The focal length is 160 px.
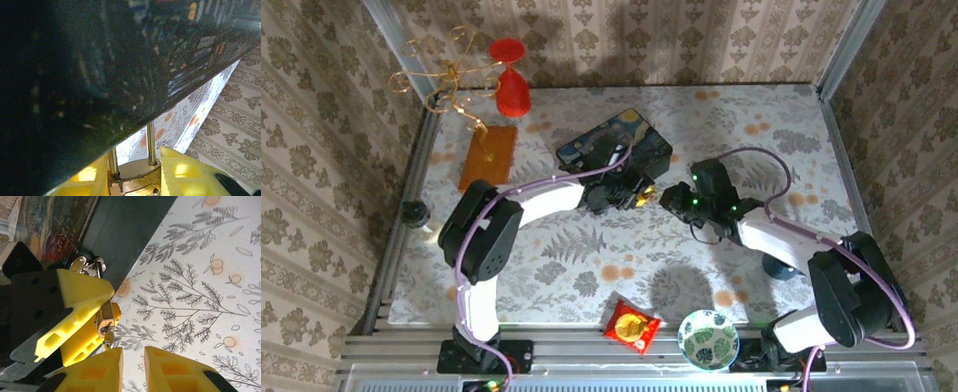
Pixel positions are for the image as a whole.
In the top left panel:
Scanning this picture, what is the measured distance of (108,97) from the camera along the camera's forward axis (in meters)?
0.048

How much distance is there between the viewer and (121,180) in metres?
0.076

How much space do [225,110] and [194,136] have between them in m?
0.148

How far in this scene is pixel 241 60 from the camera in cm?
56.2

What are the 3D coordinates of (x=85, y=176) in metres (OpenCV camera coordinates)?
(-0.022, 0.036, 0.073)

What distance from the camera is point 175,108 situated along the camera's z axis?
298mm

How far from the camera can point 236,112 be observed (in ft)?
1.773

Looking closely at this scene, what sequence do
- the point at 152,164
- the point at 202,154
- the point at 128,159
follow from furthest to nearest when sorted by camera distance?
the point at 202,154 → the point at 128,159 → the point at 152,164

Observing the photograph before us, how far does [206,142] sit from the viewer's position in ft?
1.884

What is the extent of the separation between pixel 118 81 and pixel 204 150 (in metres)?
0.620

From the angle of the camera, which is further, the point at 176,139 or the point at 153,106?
the point at 176,139

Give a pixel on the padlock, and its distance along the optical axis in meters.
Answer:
[136,185], 0.077 meters

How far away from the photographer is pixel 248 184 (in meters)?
0.489

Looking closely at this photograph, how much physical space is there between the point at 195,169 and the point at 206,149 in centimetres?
57.7

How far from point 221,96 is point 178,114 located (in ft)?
1.142

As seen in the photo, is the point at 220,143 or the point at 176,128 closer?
the point at 176,128

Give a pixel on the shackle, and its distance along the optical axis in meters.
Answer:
[150, 143], 0.085 meters

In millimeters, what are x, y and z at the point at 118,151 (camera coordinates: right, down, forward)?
(-19, 72, 215)

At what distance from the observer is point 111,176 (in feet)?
0.254
